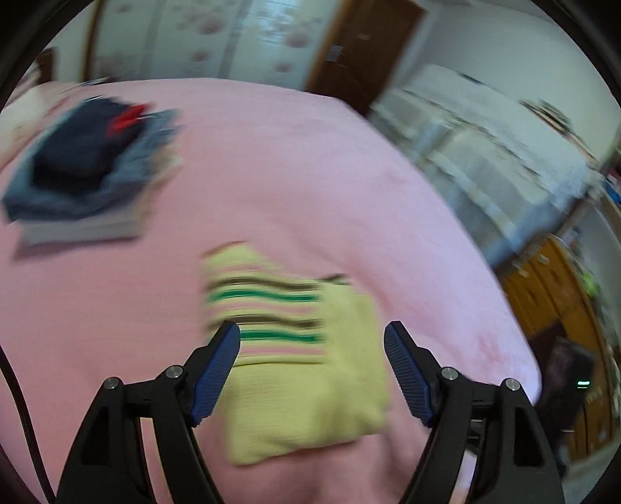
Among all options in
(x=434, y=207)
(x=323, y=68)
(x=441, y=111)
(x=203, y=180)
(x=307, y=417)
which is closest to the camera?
(x=307, y=417)

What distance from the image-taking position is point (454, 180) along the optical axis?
1038 millimetres

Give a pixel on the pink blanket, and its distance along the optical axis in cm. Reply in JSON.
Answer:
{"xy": [349, 186], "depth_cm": 51.5}

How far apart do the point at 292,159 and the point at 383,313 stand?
1.294 feet

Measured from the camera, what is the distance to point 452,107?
108.3cm

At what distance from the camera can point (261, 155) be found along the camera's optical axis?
49.0 cm

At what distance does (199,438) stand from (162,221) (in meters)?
0.286

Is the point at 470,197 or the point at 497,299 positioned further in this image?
the point at 470,197

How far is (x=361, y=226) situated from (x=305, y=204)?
11.0cm

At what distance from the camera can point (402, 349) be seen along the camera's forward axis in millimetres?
91

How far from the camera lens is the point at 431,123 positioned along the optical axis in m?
1.160

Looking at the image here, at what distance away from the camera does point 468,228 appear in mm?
1021

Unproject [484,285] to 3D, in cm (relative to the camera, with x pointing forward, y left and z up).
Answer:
(46.7, -42.4, -5.5)

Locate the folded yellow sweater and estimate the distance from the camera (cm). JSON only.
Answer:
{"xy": [299, 368], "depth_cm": 18.8}

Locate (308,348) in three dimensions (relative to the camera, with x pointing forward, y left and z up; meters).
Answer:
(0.201, 0.001, -0.075)

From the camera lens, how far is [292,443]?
150 millimetres

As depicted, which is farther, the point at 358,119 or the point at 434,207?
the point at 358,119

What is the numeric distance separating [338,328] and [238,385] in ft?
0.372

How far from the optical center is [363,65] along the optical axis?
1.974 metres
